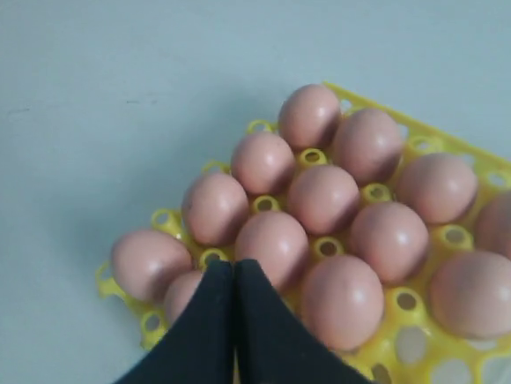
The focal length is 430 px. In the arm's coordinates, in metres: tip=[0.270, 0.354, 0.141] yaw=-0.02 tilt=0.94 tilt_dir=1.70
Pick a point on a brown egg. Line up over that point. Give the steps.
Brown egg: at (470, 285)
Going straight down, the gripper lands at: (278, 376)
Gap right in the image ≈ 0.093 m
Gap up in the image ≈ 0.026 m
Image right, in the arm's axes = (cos(yaw), sin(yaw)) = (cos(-0.02), sin(-0.02)) = (1.000, -0.020)
Image up, in the arm's axes = (-sin(yaw), cos(yaw)) = (0.020, 1.000)
Move = gap right × image right + gap up × image up = 0.093 × (1.000, -0.020) + 0.026 × (0.020, 1.000) = (0.094, 0.024) m
Target = tip + move = (0.270, 0.354) + (0.094, 0.024) = (0.364, 0.378) m
Length of the move = √(0.094² + 0.024²) = 0.097 m
Already lined up (within 0.02 m)? 0.097 ≥ 0.02, so no
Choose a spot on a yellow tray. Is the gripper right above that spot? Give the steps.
Yellow tray: at (410, 378)
Going straight down, the gripper lands at: (278, 376)
Gap right in the image ≈ 0.065 m
Gap up in the image ≈ -0.007 m
Image right, in the arm's axes = (cos(yaw), sin(yaw)) = (cos(-0.02), sin(-0.02)) = (1.000, -0.020)
Image up, in the arm's axes = (-sin(yaw), cos(yaw)) = (0.020, 1.000)
Move = gap right × image right + gap up × image up = 0.065 × (1.000, -0.020) + (-0.007) × (0.020, 1.000) = (0.065, -0.008) m
Target = tip + move = (0.270, 0.354) + (0.065, -0.008) = (0.335, 0.346) m
Length of the move = √(0.065² + (-0.008)²) = 0.065 m
Lined up (within 0.02 m)? 0.065 ≥ 0.02, so no
